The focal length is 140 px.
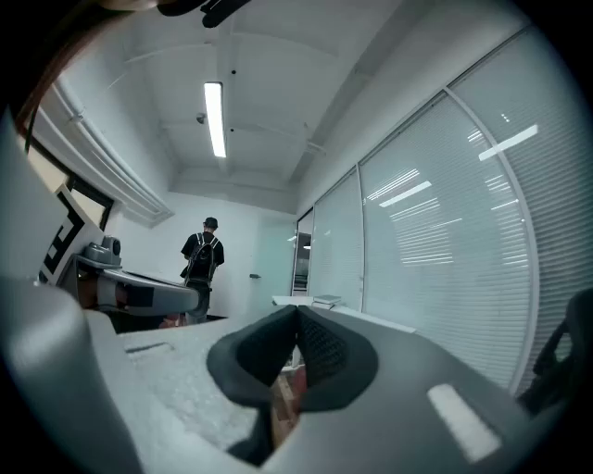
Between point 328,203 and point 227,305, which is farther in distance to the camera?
point 227,305

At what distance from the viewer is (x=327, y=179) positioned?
2081 millimetres

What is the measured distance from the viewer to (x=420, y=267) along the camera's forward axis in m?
0.68

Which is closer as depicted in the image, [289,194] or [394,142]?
[394,142]

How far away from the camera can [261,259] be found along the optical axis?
282.9 cm

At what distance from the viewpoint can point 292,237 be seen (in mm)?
3156

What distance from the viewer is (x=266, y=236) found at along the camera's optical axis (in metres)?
2.97

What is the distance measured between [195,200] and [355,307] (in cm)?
349.8

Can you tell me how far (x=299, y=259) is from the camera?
308.2cm

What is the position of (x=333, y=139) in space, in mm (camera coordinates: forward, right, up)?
(2094, 597, 1656)

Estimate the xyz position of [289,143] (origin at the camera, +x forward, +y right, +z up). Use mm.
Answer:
(2465, -176, 1826)

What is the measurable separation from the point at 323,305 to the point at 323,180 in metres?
1.87

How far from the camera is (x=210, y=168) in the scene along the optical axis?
9.629 ft

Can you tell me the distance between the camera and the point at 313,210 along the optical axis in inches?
95.46

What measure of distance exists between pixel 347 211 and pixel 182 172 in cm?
380.7

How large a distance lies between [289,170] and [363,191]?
2151 mm

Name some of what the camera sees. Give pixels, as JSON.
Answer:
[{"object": "table", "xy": [315, 305]}]

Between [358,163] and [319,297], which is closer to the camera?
[319,297]
